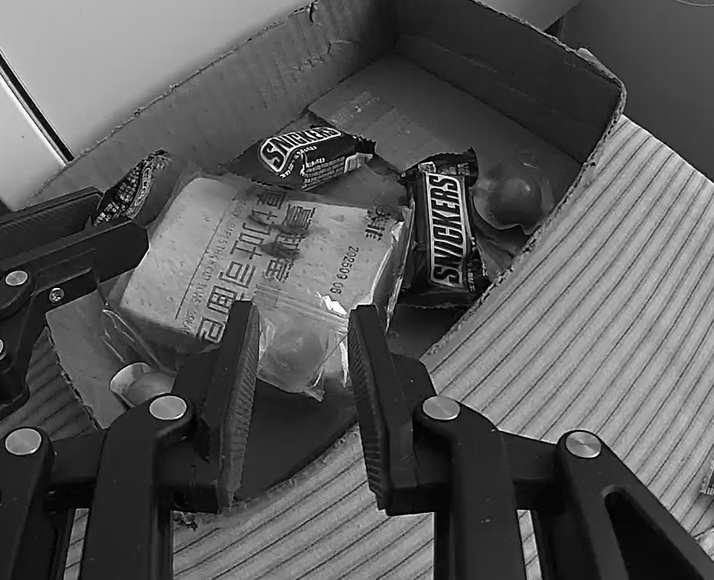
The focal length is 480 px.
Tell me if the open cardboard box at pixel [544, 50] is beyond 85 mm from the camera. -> yes
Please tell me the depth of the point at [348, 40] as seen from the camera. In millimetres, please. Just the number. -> 260
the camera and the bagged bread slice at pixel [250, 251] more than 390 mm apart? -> no
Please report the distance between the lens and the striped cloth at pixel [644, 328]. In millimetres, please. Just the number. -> 199
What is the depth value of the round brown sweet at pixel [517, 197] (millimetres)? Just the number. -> 214
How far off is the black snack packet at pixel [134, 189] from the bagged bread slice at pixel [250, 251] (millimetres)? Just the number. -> 54
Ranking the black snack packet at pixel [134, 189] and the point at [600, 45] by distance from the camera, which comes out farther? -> point at [600, 45]
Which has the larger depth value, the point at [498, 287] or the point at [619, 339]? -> point at [619, 339]
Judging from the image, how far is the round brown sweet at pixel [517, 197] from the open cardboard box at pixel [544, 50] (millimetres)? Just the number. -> 78
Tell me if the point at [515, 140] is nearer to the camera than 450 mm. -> yes
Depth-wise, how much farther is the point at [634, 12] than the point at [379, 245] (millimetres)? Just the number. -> 271
